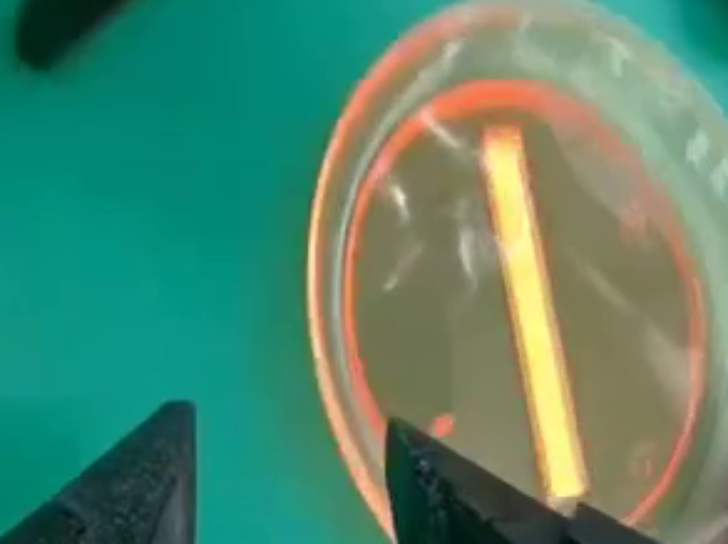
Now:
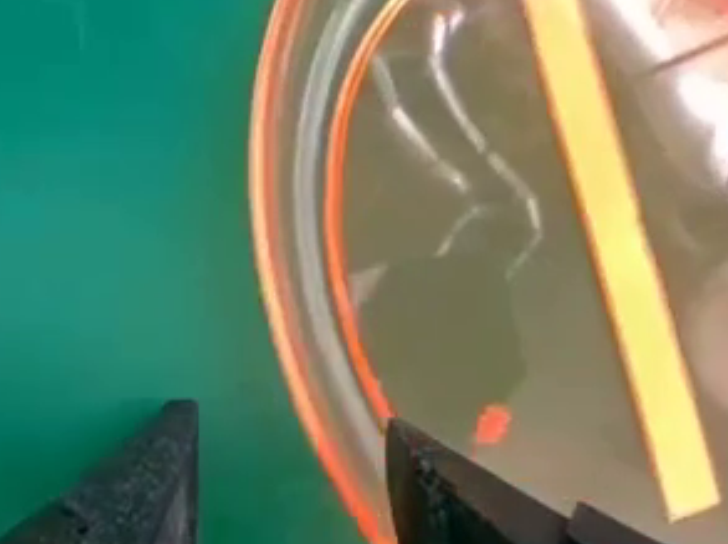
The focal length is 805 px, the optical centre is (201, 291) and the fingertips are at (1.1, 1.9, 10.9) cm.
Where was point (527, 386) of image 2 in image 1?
[461, 399]
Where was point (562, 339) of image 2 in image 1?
[484, 364]
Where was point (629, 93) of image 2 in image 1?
[547, 203]
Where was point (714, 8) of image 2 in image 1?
[609, 151]
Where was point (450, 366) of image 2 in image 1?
[414, 381]
